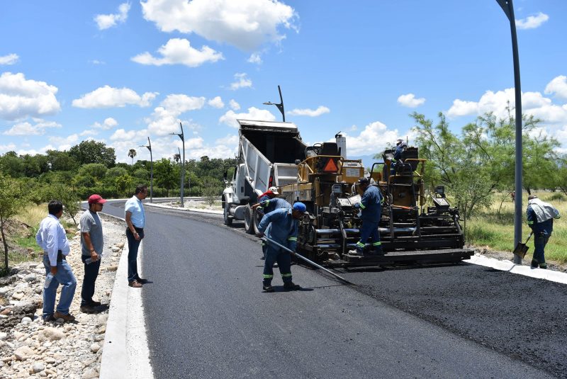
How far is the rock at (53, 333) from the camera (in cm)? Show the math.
Endpoints: (42, 330), (64, 336)
True size ≈ 27.6 cm
Apparent size = √((64 - 42)² + (336 - 330)²) = 23 px
Focal length ≈ 450 px
Depth = focal length × true size / apparent size = 450 × 27.6 / 23 = 540.0 cm
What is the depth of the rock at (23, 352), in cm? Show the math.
Endpoints: (15, 358), (33, 350)
True size ≈ 20.6 cm
Apparent size = √((33 - 15)² + (358 - 350)²) = 20 px
Depth = focal length × true size / apparent size = 450 × 20.6 / 20 = 463.5 cm
